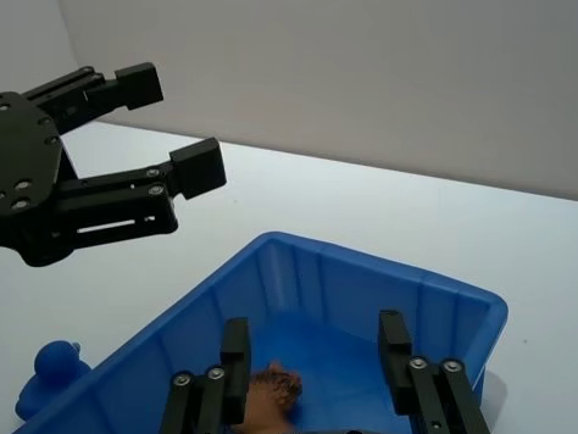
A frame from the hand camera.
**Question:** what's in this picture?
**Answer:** A blue plastic bin with a brown toy inside sits on a white surface, with black gripper fingers over it, another black gripper at the upper left and a blue rounded object beside the bin.

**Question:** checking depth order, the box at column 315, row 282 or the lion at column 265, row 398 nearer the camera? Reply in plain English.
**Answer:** Out of the box at column 315, row 282 and the lion at column 265, row 398, closest to the camera is the lion.

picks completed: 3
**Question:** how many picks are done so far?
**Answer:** 3 picks are done so far.

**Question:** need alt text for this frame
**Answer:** Black robot grippers around a blue bin holding a brown toy on a white table.

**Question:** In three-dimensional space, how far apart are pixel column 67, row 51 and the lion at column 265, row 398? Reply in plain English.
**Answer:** The real-world distance between pixel column 67, row 51 and the lion at column 265, row 398 is approximately 743 mm.

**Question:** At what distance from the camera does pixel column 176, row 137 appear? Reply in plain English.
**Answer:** The distance between the lens and pixel column 176, row 137 is 747 mm.

